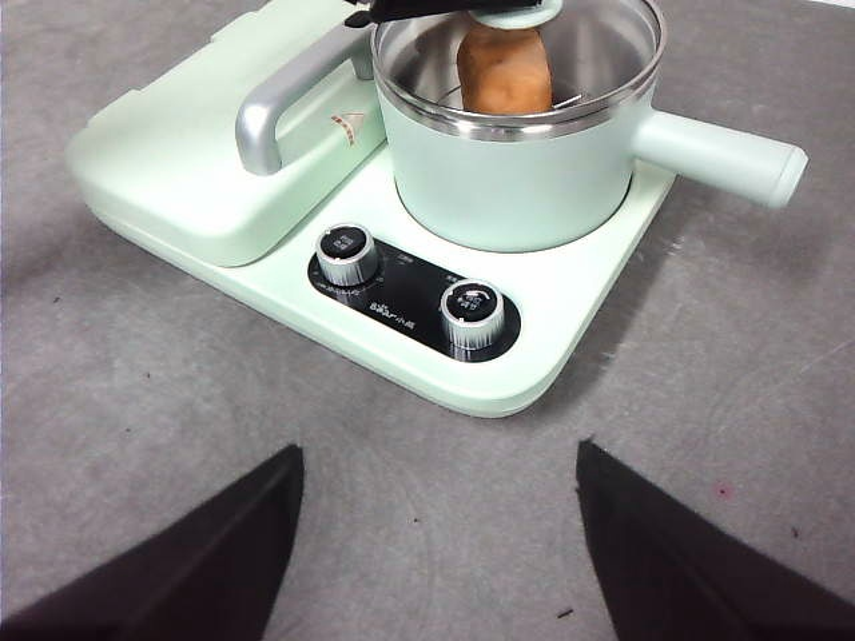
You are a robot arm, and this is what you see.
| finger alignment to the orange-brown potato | right 3.6 cm, up 7.9 cm |
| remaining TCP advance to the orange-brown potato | 24.8 cm |
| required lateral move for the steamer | right |
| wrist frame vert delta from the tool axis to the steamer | up 2.7 cm |
